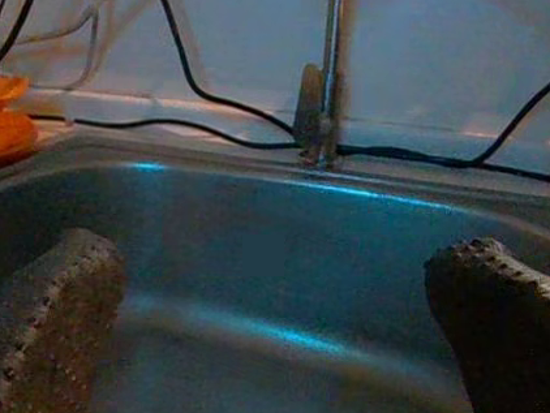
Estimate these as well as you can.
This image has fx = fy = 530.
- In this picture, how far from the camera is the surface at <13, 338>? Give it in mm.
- 63 mm.
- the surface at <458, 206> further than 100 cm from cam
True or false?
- False.
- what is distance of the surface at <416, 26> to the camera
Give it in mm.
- 486 mm.
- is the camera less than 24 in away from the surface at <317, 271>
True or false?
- True.
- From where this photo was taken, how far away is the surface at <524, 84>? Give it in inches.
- 19.0 in.
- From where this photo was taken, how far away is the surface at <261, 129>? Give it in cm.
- 53.7 cm.
